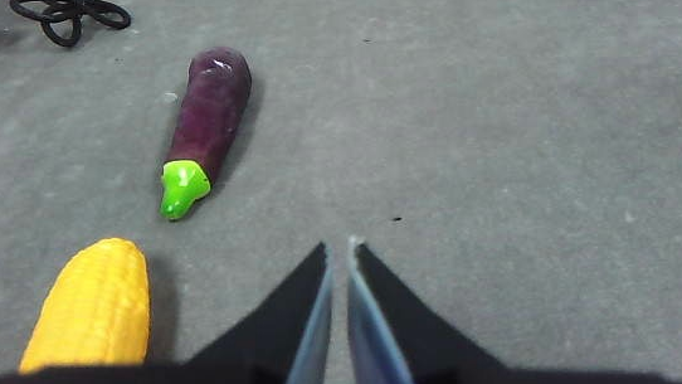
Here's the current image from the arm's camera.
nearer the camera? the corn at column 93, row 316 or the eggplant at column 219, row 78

corn

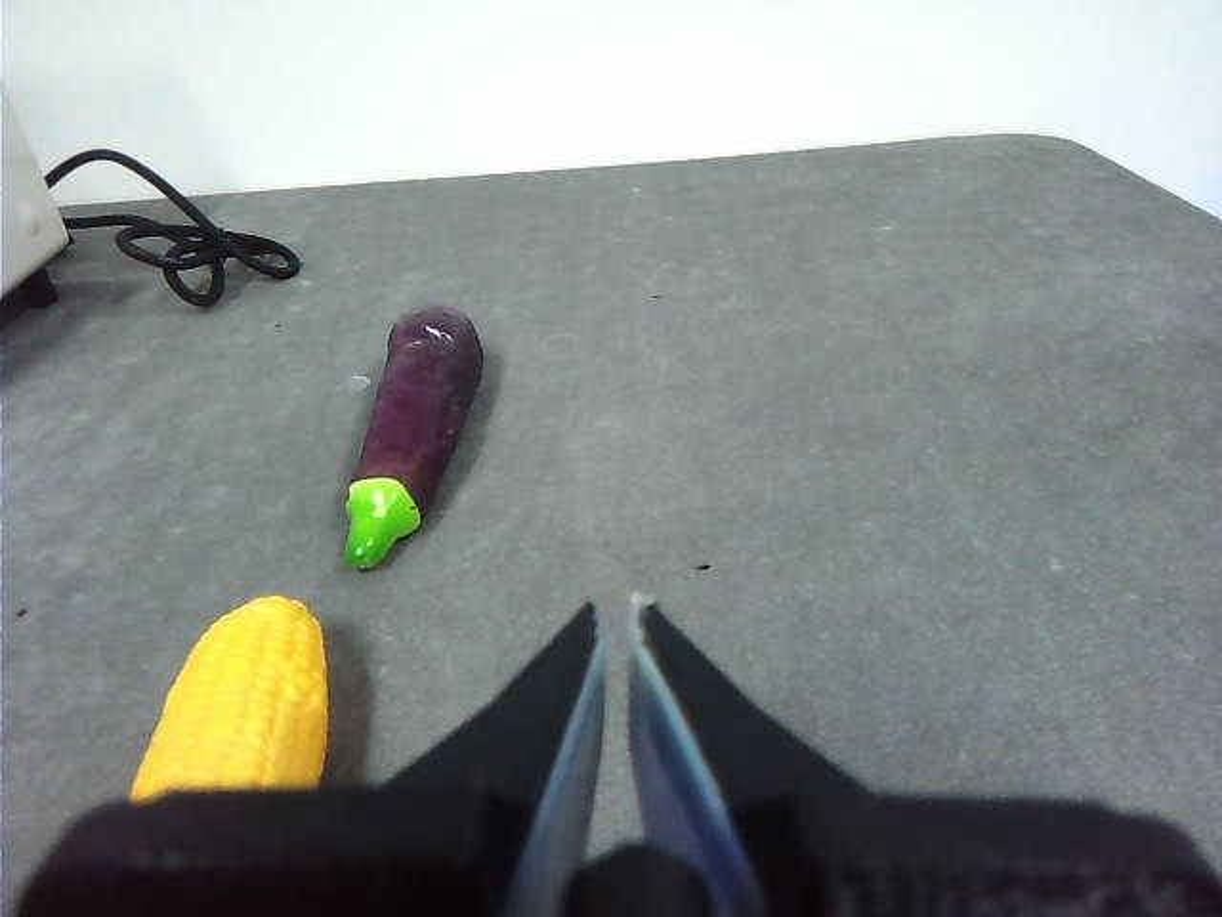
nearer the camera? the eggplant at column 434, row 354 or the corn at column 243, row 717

corn

